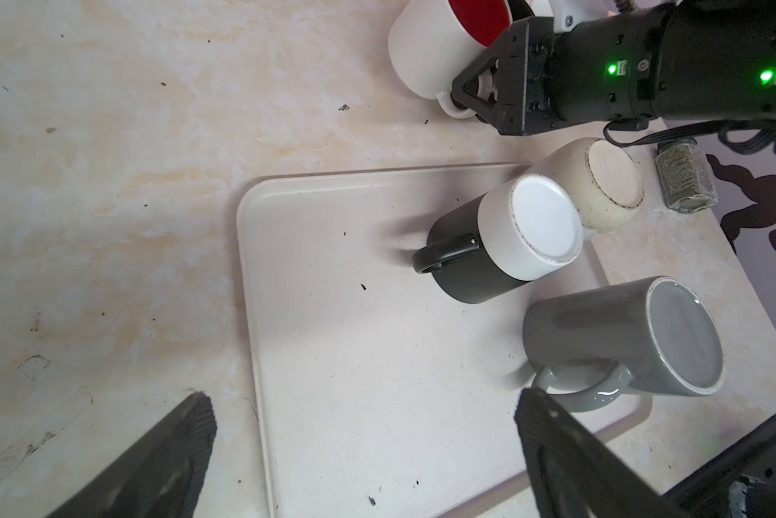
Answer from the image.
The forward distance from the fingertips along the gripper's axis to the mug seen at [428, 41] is 26.0 cm.
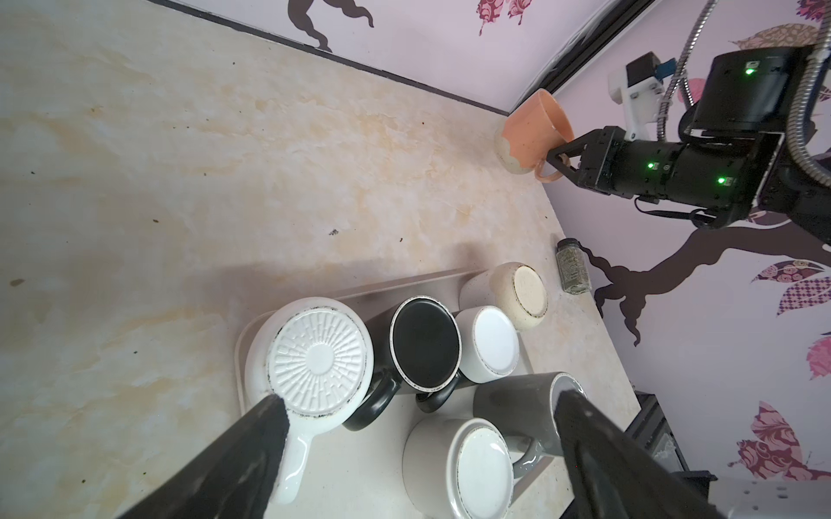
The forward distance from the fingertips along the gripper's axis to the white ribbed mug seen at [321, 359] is 9.9 cm.
